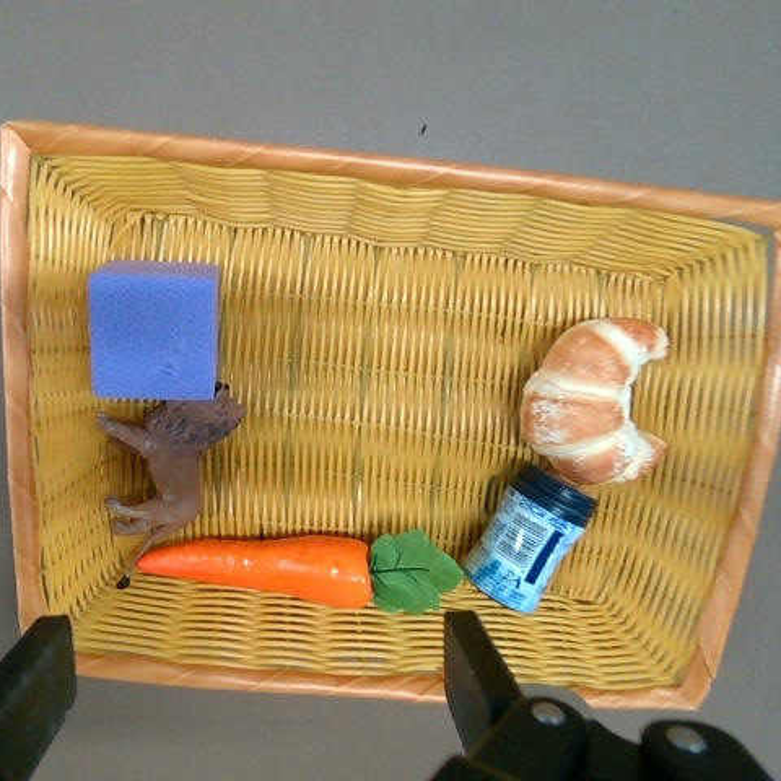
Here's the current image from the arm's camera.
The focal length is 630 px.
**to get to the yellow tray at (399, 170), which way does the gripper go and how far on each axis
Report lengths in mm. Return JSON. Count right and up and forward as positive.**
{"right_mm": 56, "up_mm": 146, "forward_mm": 140}

